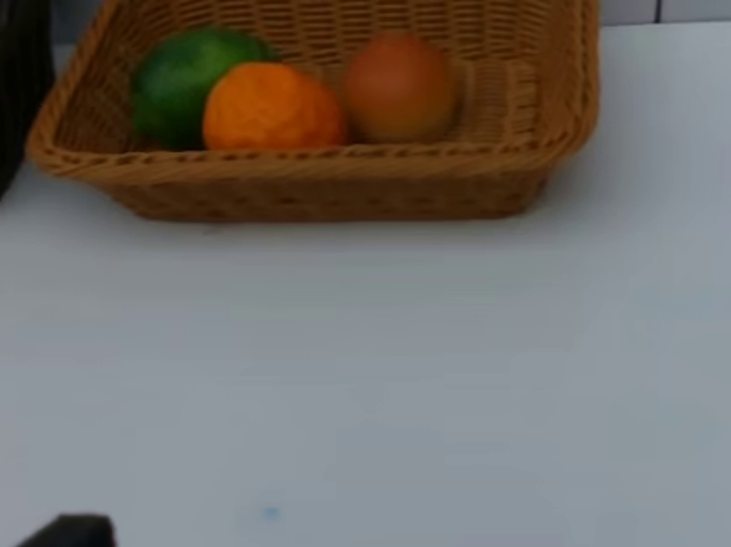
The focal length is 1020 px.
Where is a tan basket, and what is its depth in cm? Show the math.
Position in the image: (325, 184)
Edges: (47, 101), (599, 81)
Size in pixels = √((599 − 47)² + (101 − 81)²) = 552 px
True size ≈ 28.6 cm
Distance from the camera = focal length × true size / size in pixels = 1020 × 28.6 / 552 = 52.8 cm
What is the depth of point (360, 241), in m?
0.541
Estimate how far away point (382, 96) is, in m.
0.541
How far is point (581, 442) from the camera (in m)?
0.445
